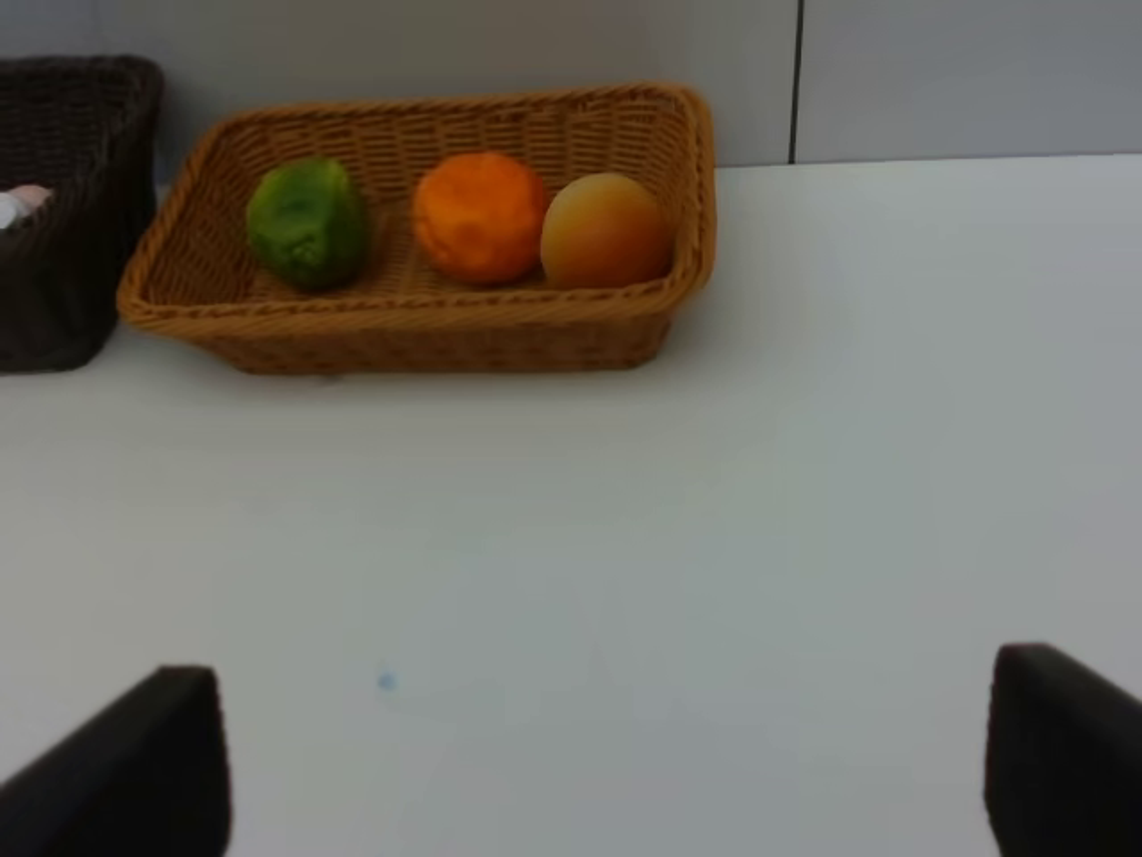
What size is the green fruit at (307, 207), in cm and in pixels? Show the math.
Physical size ≈ 6.9 cm
Opposite edges: (307, 159), (307, 290)
Size in the image = 290 − 159 = 131 px
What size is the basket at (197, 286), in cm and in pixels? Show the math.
Physical size ≈ 29.5 cm
Opposite edges: (141, 243), (715, 223)
Size in the image = √((715 − 141)² + (243 − 223)²) = 574 px
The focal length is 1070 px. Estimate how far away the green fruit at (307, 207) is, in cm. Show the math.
Depth = focal length × physical size / size in the image = 1070 × 6.9 / 131 = 56.4 cm
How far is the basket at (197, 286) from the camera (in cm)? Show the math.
Depth = focal length × physical size / size in the image = 1070 × 29.5 / 574 = 55.0 cm
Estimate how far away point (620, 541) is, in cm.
48.2
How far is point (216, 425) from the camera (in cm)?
56.5
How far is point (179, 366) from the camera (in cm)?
60.0
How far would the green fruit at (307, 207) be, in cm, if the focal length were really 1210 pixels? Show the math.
Depth = focal length × physical size / size in the image = 1210 × 6.9 / 131 = 63.7 cm
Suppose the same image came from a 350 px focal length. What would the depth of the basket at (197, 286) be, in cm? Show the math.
Depth = focal length × physical size / size in the image = 350 × 29.5 / 574 = 18.0 cm
